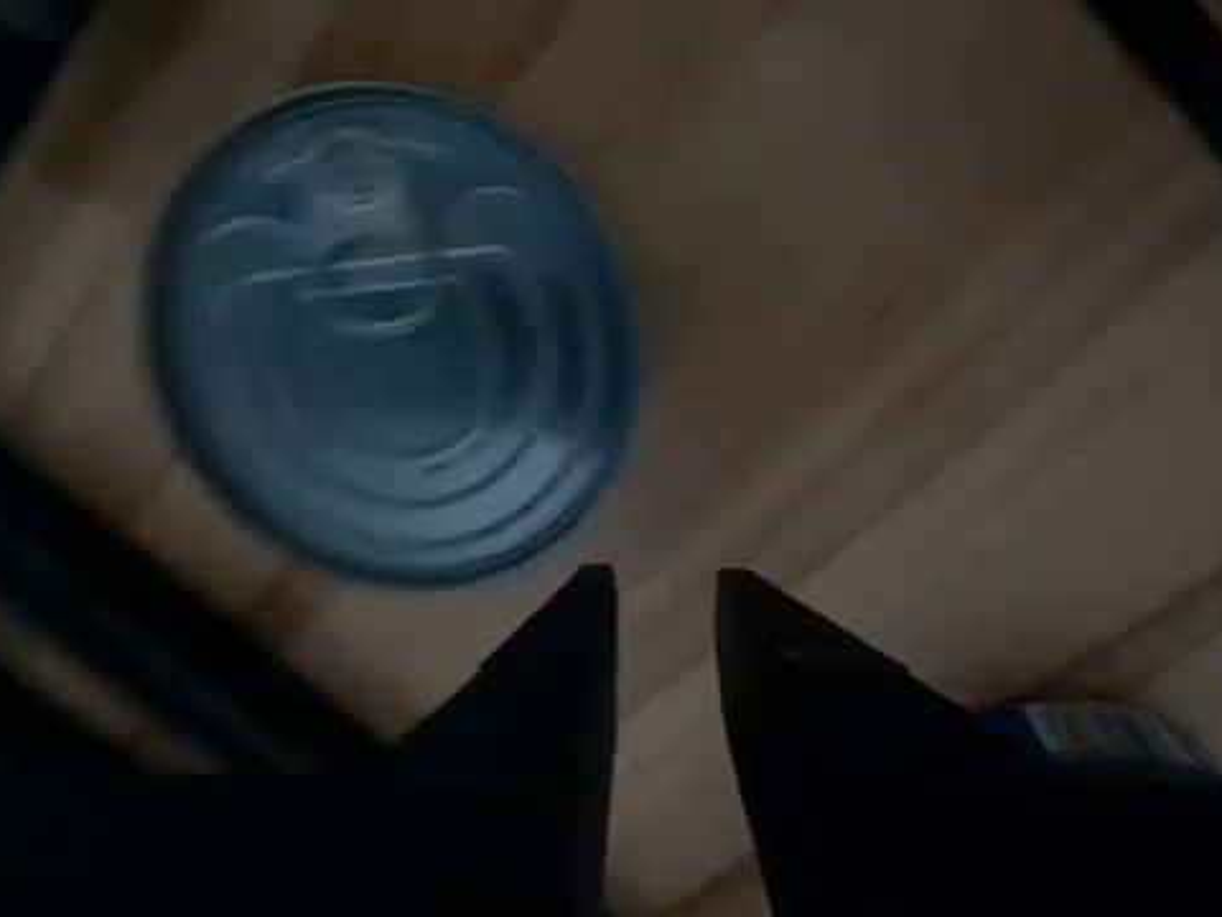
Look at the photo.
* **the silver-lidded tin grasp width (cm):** 9.7
